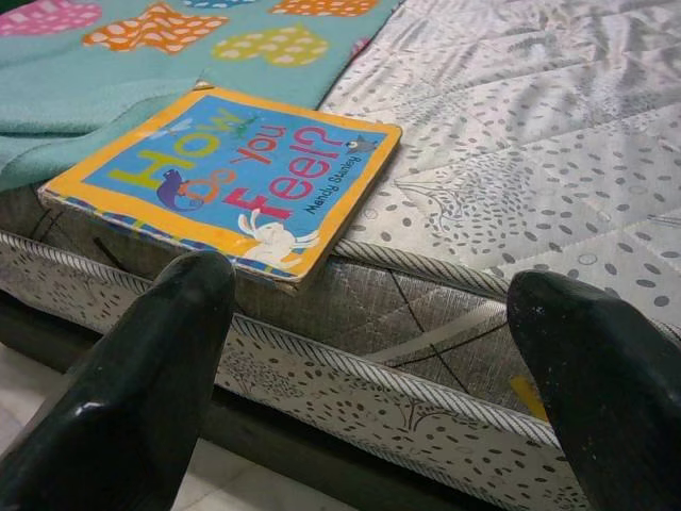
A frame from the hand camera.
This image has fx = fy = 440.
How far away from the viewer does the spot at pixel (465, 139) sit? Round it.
0.32 meters
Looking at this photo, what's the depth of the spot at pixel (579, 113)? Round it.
0.34 meters
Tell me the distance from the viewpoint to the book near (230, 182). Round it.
0.27 meters
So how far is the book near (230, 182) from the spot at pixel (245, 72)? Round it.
0.19 meters
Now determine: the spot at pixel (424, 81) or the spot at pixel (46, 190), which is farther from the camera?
the spot at pixel (424, 81)
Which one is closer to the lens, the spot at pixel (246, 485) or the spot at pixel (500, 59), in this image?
the spot at pixel (500, 59)
